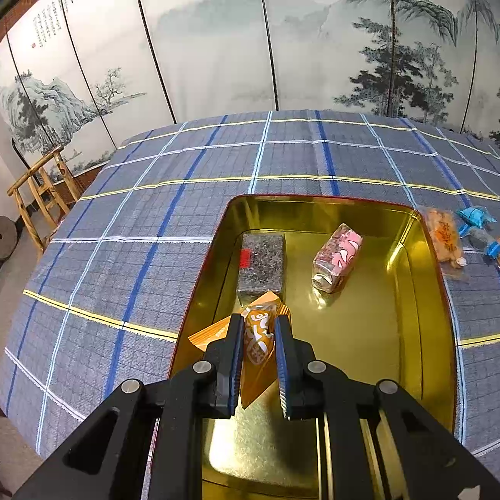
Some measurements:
the pink wrapped snack aperture needed: 1 inch
more distant: the orange snack packet or the dark speckled bar: the dark speckled bar
the pink wrapped snack overall length: 2 inches
Euclidean distance the pink wrapped snack at pixel (335, 258) to the gold tin at pixel (431, 269): 3 inches
camera-to-gold tin distance: 6 inches
